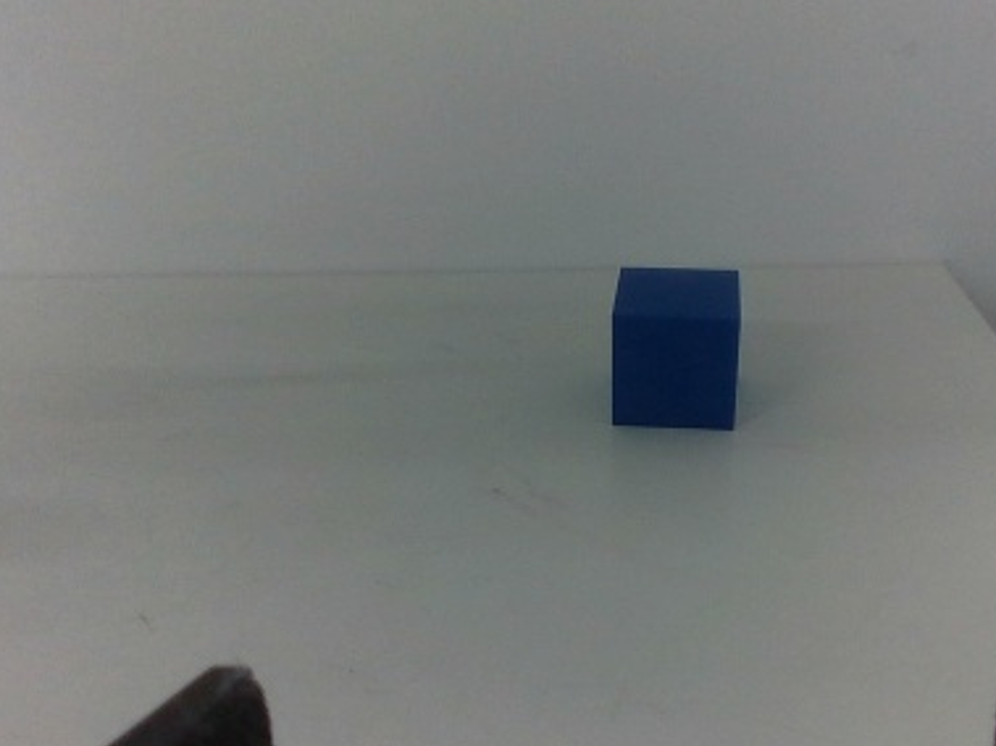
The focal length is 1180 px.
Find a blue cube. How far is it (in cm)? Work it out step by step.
Location: (674, 303)
Opposite edges: (672, 427), (678, 272)
Size in pixels = √((678 − 672)² + (427 − 272)²) = 155 px
Actual size ≈ 6.6 cm
Depth = focal length × actual size / size in pixels = 1180 × 6.6 / 155 = 50.2 cm
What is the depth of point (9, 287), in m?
0.644
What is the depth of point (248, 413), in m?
0.511
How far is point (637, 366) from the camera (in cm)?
47.5
